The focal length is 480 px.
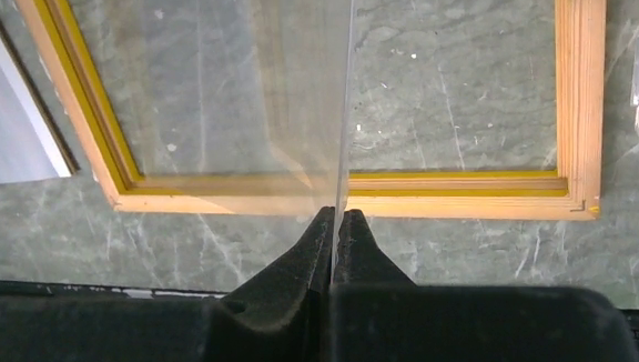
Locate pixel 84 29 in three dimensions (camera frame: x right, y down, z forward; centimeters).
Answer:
(-15.6, -10.2, 33.0)

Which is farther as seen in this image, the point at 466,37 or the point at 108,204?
the point at 108,204

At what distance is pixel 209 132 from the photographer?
1.099 ft

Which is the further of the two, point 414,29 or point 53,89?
point 53,89

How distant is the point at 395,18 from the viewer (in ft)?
0.815

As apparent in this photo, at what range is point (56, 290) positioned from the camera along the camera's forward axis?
511 millimetres

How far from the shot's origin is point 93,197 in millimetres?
416

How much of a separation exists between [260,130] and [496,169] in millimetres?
150

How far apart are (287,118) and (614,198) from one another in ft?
0.640

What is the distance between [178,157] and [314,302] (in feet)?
0.983

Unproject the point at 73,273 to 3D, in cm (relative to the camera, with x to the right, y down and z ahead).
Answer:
(-23.4, 8.8, 48.7)

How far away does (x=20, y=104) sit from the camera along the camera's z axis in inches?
15.24

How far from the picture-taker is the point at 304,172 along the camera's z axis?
31.6 centimetres

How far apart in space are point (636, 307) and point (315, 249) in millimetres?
270

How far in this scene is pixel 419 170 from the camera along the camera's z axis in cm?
28.9

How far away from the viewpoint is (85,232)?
1.460ft

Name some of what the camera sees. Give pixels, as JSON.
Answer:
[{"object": "clear pane", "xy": [293, 59]}]

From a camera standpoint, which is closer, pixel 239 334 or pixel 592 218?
pixel 239 334
